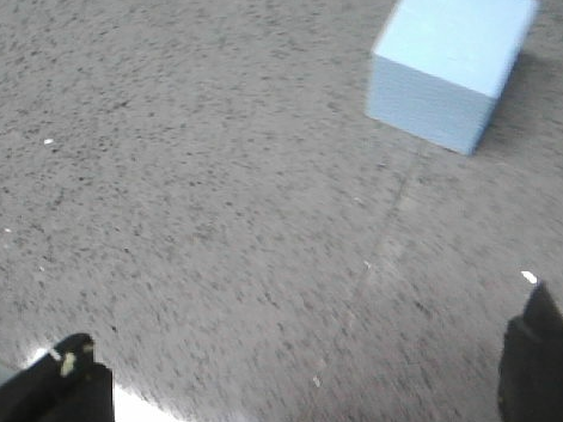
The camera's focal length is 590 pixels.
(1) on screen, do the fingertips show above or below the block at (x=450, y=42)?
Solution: below
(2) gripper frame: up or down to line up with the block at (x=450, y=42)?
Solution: up
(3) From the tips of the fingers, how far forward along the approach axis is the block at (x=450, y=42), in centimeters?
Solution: around 19.4 cm
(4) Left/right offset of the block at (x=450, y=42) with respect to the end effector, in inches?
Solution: right by 2.8 in
